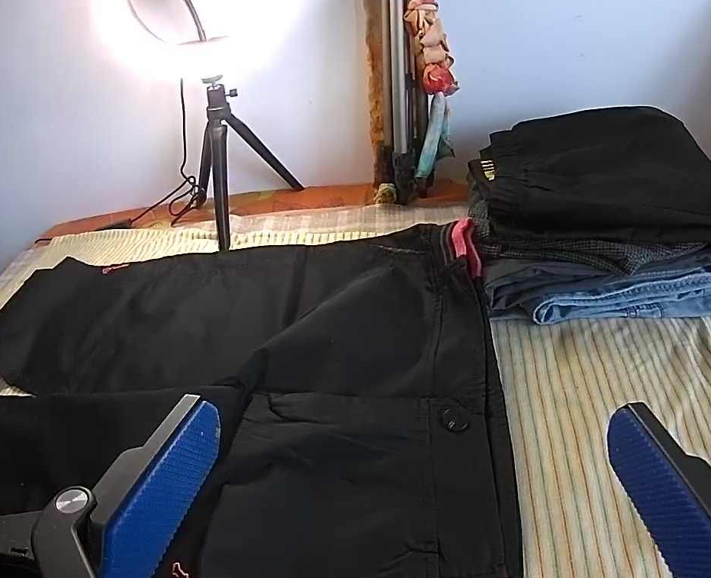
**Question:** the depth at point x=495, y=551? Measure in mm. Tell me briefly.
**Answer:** 249 millimeters, roughly.

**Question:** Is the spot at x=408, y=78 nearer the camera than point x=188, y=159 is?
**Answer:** yes

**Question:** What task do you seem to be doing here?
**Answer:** I seem to be folding black trousers and stacking clothes.

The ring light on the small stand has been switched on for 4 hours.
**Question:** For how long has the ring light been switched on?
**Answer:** 4 hours

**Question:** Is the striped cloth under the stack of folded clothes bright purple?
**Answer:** No, it's cream with coloured stripes

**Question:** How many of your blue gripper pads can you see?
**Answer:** Two blue pads

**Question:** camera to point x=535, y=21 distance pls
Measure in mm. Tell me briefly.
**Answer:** Estimated at 534 millimeters.

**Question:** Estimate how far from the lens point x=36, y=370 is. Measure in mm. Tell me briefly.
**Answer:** Approximately 426 millimeters.

